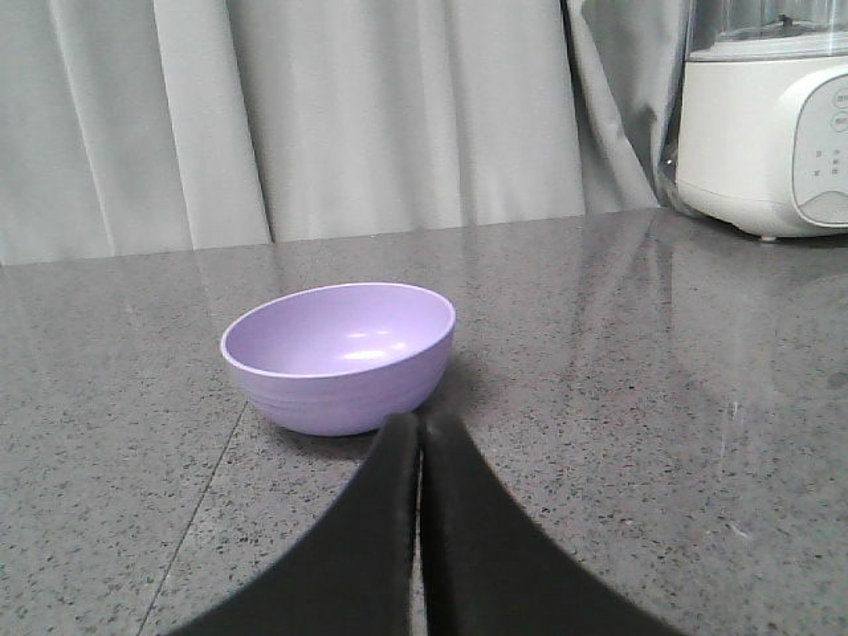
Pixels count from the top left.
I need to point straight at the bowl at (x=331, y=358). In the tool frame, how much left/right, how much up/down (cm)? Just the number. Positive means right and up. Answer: [-5.5, -12.0]
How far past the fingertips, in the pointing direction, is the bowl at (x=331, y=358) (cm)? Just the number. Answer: 28.4
